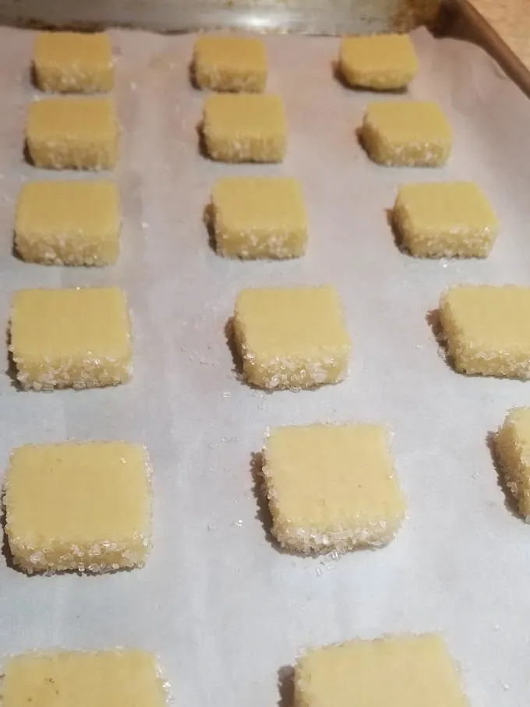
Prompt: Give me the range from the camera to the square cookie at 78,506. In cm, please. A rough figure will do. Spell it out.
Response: Thirty-four centimetres

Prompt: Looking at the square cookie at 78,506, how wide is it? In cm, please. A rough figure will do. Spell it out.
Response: Four centimetres

